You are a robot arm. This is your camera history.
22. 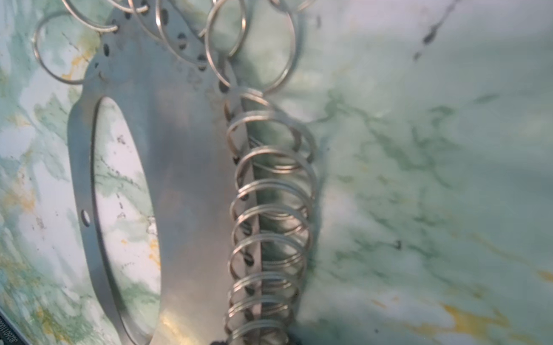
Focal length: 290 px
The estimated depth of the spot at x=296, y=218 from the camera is 81mm.
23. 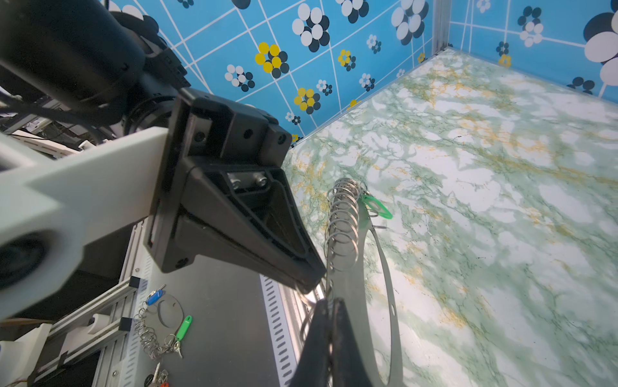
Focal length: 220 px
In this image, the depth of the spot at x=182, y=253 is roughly 134mm.
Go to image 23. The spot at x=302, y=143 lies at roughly 743mm from the camera.
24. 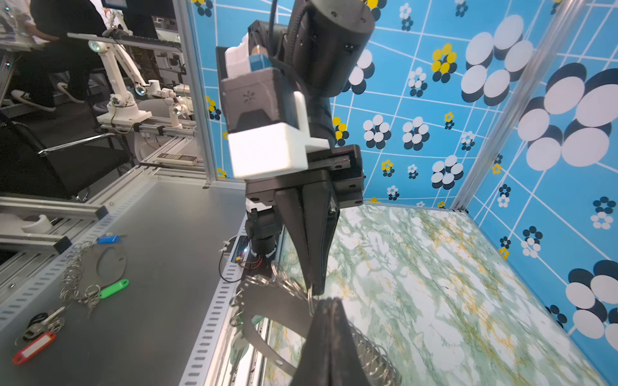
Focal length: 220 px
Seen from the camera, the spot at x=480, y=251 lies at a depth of 716mm.
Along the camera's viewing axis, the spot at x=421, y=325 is 497mm out.
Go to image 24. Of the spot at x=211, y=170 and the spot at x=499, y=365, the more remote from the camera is the spot at x=211, y=170.
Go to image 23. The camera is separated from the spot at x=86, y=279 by 1115mm.
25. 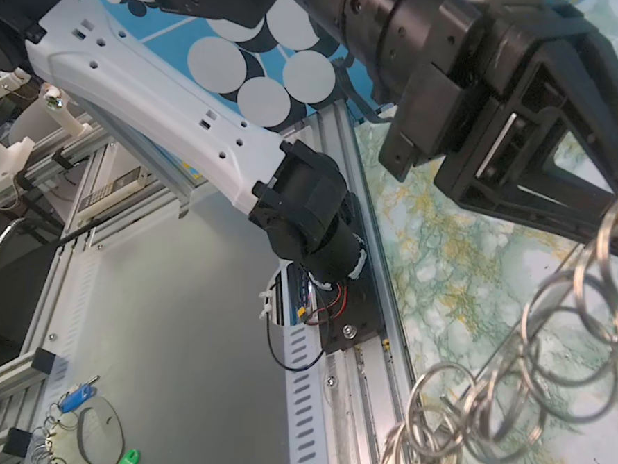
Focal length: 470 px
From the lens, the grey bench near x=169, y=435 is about 540mm away.
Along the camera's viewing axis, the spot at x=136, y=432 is 571mm out.
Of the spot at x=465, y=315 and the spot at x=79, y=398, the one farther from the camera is the spot at x=79, y=398.
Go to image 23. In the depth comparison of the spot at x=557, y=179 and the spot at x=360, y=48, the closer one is the spot at x=557, y=179.
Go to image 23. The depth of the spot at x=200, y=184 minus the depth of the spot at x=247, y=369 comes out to -308mm.
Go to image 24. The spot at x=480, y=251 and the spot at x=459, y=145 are 360mm apart.
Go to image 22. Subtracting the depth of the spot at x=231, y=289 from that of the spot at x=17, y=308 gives 157mm.
